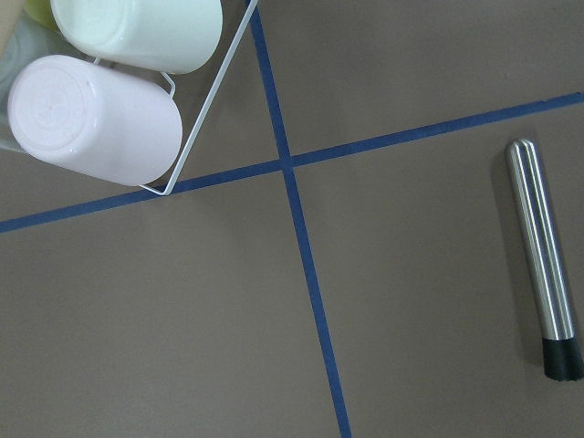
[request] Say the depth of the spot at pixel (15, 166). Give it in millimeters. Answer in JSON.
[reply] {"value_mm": 386}
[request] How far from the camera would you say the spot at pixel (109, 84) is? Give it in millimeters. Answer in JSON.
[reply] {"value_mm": 232}
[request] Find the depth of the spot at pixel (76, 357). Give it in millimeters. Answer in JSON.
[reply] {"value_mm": 390}
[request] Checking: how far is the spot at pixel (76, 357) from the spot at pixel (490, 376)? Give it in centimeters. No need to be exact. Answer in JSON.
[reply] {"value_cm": 38}
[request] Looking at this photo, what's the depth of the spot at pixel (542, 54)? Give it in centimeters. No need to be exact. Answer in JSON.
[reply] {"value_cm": 37}
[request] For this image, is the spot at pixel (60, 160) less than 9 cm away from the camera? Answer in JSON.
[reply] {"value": false}
